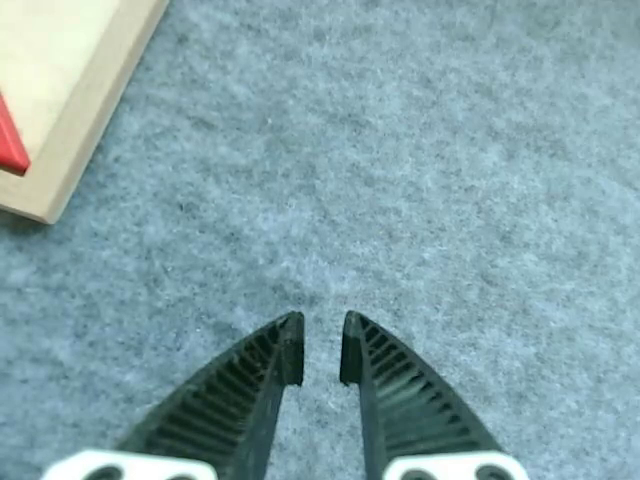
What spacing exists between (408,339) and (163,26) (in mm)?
139

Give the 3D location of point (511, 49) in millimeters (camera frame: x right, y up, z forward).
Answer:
(74, 80, 188)

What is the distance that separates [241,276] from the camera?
146 millimetres

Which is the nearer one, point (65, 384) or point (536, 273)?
point (65, 384)

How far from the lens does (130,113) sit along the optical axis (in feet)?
0.50

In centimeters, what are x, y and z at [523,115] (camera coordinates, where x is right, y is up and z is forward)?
(7.6, 5.0, 18.2)

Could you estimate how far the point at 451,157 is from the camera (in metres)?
0.17

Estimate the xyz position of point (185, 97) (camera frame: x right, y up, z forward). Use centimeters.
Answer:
(-5.1, 4.9, 15.6)

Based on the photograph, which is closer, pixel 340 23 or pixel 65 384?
pixel 65 384

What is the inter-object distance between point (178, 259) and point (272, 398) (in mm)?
64

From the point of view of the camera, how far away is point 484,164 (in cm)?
17.3

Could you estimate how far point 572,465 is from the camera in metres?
0.15

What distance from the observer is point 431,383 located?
9.6cm

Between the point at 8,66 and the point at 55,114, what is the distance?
0.076 ft

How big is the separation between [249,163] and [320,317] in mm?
58

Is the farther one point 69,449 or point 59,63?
point 59,63

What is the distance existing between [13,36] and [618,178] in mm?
228

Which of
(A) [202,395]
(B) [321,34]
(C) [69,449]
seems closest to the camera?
(A) [202,395]

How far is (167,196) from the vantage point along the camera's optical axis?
0.483ft

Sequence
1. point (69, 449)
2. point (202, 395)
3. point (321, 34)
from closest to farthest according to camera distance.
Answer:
1. point (202, 395)
2. point (69, 449)
3. point (321, 34)

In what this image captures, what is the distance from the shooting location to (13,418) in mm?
125

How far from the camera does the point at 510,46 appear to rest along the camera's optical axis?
189mm

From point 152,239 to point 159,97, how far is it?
1.96 inches
